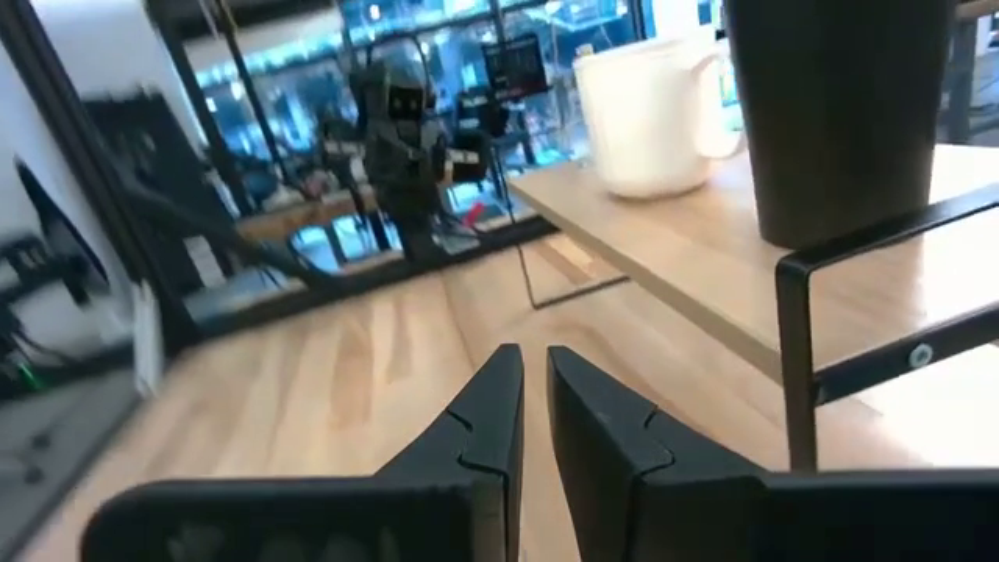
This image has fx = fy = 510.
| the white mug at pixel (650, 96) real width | 0.076 m |
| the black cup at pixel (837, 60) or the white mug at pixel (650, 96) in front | The black cup |
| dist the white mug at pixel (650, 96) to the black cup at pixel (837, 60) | 0.115 m |
